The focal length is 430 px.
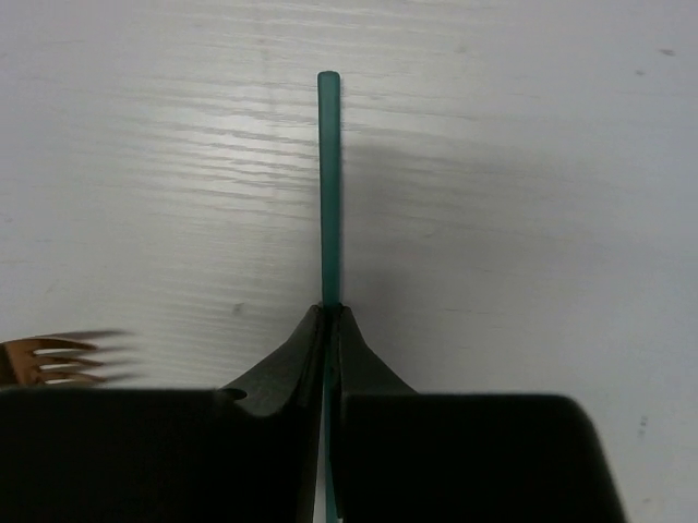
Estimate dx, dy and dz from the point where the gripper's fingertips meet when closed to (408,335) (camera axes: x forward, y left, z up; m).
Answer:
(0.002, -0.027, -0.007)

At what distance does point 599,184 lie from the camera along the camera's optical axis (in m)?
0.142

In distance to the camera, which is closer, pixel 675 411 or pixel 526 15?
pixel 526 15

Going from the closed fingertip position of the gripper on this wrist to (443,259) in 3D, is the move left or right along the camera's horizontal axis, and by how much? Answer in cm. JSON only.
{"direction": "right", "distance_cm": 3.8}

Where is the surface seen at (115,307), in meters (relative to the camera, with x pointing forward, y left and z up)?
(0.149, 0.082, -0.014)

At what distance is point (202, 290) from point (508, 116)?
11.8cm

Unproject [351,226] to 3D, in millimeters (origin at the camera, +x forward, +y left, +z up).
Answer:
(144, -1, 14)

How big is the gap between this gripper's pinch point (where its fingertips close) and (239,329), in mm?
33

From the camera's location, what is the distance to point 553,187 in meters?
0.142

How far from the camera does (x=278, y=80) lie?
13.5 centimetres

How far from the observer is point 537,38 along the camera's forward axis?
0.435 ft

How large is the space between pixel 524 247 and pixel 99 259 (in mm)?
145

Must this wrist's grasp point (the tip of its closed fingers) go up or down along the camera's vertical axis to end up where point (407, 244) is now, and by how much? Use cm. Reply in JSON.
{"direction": "up", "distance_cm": 2.5}

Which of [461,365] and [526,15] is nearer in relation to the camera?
[526,15]

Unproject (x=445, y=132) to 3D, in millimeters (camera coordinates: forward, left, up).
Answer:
(138, -31, 44)

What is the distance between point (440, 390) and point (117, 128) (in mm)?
142

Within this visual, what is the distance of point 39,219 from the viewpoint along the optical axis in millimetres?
143

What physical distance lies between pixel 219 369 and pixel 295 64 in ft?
0.351

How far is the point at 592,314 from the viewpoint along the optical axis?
0.493ft

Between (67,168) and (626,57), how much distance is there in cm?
18.4

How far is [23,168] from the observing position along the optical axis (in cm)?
13.9

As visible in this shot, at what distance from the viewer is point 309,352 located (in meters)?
0.101

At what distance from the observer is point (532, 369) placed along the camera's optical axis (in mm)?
154
